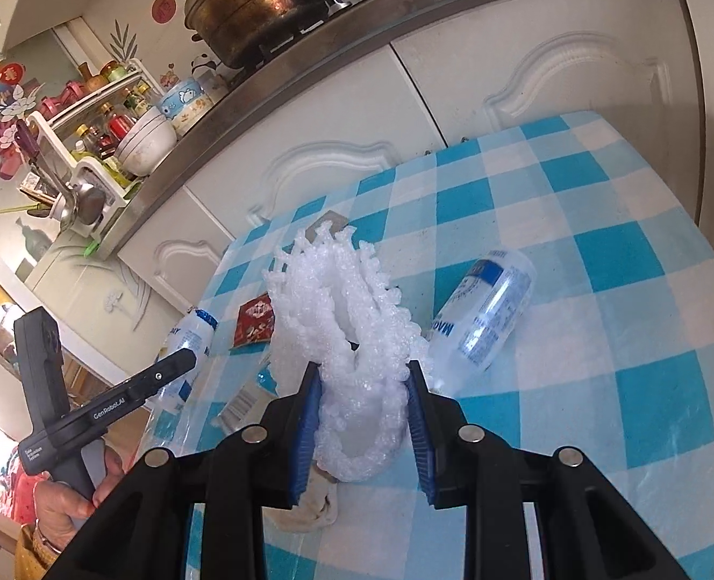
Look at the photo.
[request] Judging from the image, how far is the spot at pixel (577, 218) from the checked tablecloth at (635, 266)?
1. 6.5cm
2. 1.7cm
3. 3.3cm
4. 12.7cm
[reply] 1
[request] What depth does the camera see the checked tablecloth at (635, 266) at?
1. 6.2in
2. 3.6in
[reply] 1
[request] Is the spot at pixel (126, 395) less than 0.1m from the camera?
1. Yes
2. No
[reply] 2
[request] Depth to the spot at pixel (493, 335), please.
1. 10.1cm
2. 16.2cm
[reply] 2
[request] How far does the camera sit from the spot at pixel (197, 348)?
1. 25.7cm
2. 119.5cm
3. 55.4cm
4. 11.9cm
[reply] 1
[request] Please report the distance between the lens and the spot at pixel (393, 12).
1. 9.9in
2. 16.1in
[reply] 1
